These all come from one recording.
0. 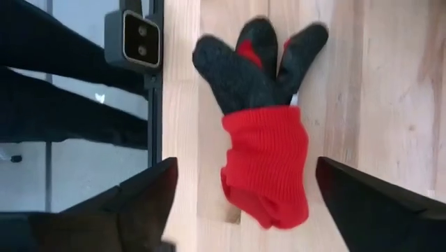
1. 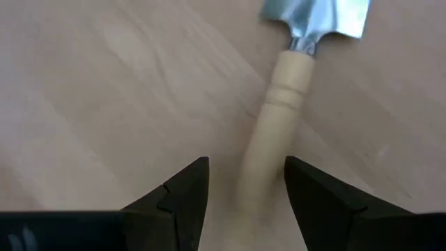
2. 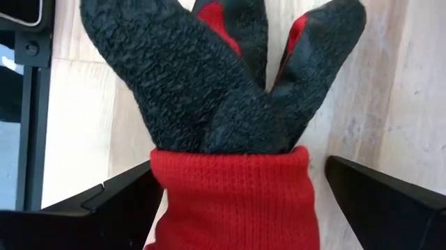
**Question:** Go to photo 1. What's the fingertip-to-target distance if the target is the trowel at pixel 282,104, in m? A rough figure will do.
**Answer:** 0.03 m

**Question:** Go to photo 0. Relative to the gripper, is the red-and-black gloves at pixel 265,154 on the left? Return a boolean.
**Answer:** false

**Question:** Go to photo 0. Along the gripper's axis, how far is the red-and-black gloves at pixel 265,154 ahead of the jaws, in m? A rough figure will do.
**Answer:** 0.04 m

